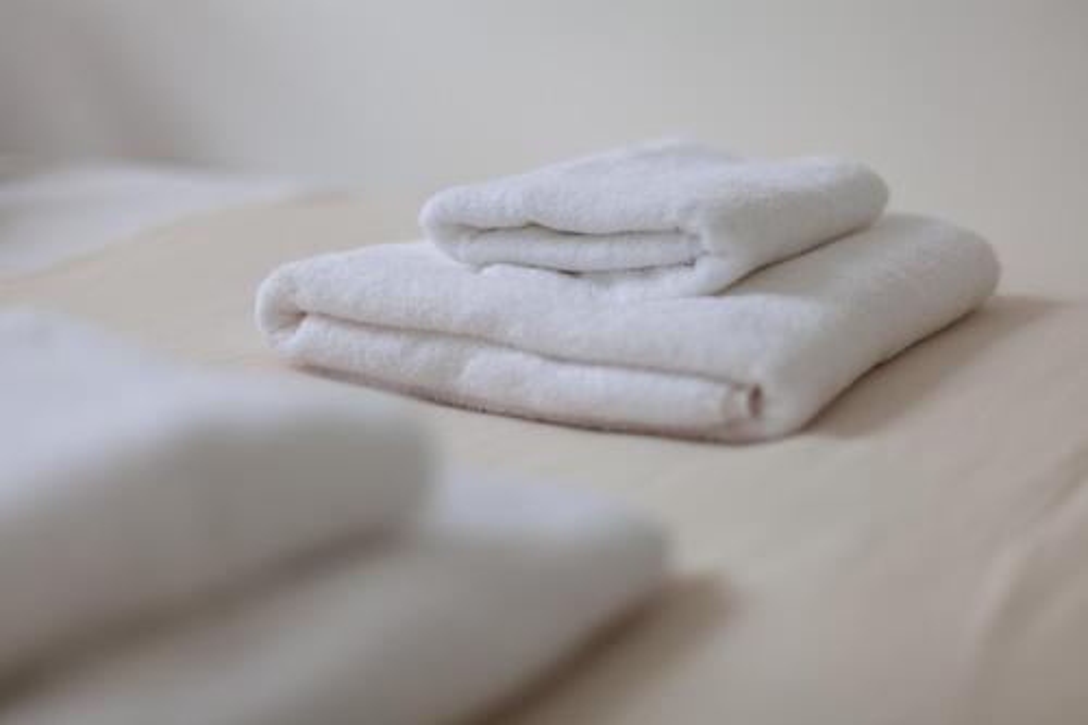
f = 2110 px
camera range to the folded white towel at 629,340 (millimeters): 1155
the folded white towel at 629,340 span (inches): 16.1
